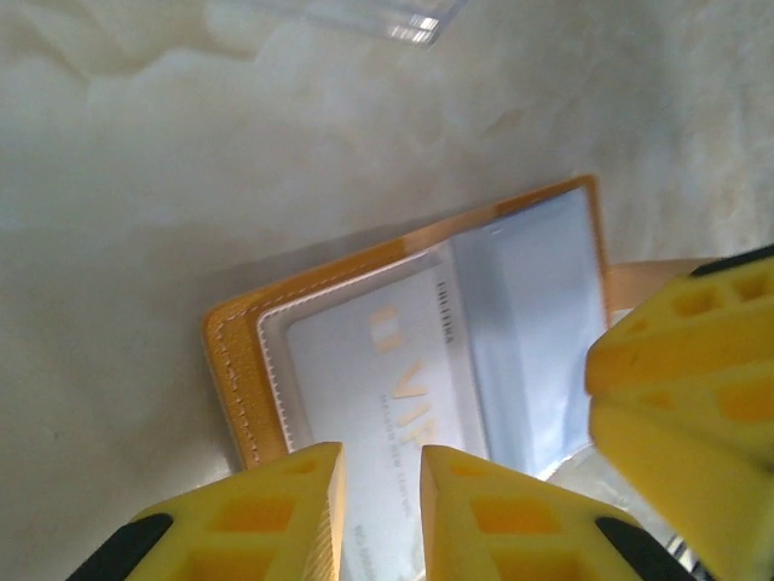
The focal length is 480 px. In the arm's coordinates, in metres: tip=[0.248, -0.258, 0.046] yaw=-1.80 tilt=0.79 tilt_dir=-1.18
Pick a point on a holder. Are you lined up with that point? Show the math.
Holder: at (242, 363)
Where the gripper would land if lowered straight down: (317, 436)
Error right in the image ≈ -0.018 m
Error up in the image ≈ 0.018 m
Image right, in the arm's axes = (cos(yaw), sin(yaw)) = (cos(-1.80), sin(-1.80)) = (-0.227, -0.974)
Image up, in the arm's axes = (-sin(yaw), cos(yaw)) = (0.974, -0.227)
Move = error right × image right + error up × image up = -0.018 × (-0.227, -0.974) + 0.018 × (0.974, -0.227) = (0.022, 0.013) m
Target = tip + move = (0.248, -0.258) + (0.022, 0.013) = (0.270, -0.245) m
Distance to move = √(0.022² + 0.013²) = 0.026 m
Lined up (within 0.02 m)? 0.026 ≥ 0.02, so no
